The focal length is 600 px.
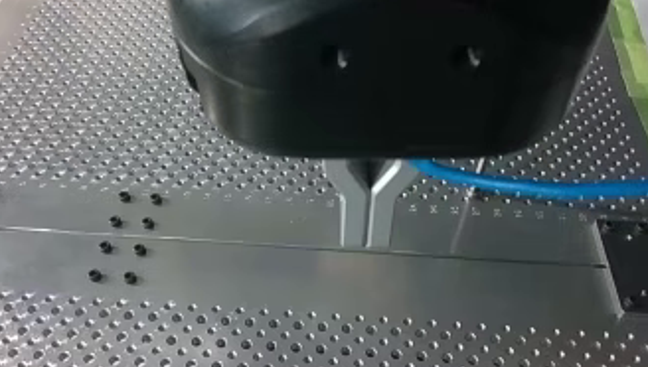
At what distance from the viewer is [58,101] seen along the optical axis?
669 mm

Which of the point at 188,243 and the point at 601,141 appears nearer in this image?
the point at 188,243

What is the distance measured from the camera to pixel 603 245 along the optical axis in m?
0.546

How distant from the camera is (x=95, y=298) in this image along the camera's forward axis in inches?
19.72

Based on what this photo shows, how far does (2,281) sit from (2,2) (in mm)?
455

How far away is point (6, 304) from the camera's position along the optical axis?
1.625 feet

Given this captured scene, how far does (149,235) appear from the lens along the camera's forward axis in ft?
1.794

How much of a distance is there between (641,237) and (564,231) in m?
0.068

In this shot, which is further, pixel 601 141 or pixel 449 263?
pixel 601 141

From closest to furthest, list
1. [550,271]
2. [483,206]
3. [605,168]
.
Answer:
[550,271]
[483,206]
[605,168]

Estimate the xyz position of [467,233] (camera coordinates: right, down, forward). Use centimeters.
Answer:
(13.3, 4.7, 55.7)

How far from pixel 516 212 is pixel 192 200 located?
1.020 ft

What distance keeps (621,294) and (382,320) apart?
205mm

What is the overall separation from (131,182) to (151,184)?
2.0 centimetres

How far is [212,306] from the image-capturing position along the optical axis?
49.8 centimetres

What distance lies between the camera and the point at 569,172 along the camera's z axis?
611 millimetres

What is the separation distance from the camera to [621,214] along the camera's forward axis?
0.576m

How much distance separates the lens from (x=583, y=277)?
528mm

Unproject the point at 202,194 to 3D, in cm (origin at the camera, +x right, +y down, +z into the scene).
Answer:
(-11.8, 1.1, 58.2)

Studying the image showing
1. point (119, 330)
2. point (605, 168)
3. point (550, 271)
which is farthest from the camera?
point (605, 168)

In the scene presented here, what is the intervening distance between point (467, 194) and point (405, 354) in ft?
0.612

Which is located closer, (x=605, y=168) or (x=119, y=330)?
(x=119, y=330)

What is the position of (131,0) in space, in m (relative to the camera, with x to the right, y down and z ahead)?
(-0.256, -0.242, 0.809)
